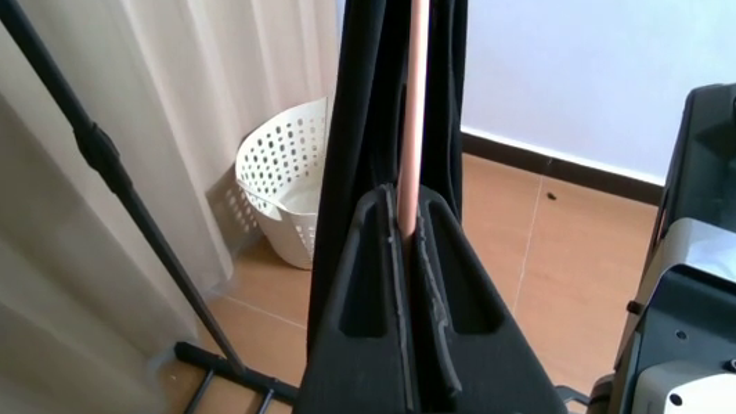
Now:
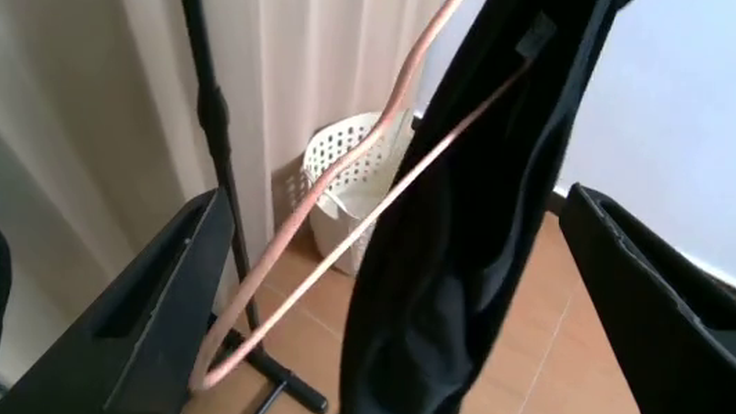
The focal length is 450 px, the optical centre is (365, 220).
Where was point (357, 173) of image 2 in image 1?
[298, 169]
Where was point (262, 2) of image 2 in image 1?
[138, 23]
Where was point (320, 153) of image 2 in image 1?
[253, 159]
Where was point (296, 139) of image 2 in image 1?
[223, 150]
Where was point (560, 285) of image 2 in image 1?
[517, 230]
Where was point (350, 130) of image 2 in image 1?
[278, 130]
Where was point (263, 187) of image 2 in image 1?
[198, 208]
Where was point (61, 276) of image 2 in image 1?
[0, 348]
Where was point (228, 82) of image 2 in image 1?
[122, 112]
